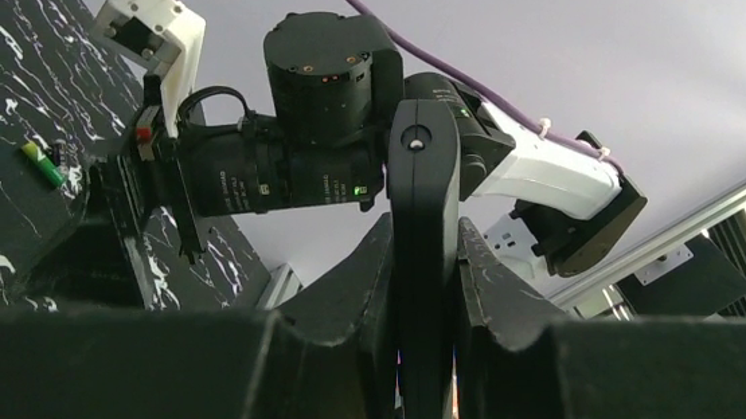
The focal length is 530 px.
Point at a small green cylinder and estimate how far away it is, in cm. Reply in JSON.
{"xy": [31, 148], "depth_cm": 43.9}
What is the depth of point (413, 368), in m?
0.113
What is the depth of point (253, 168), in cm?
30.4
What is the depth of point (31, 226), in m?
0.404
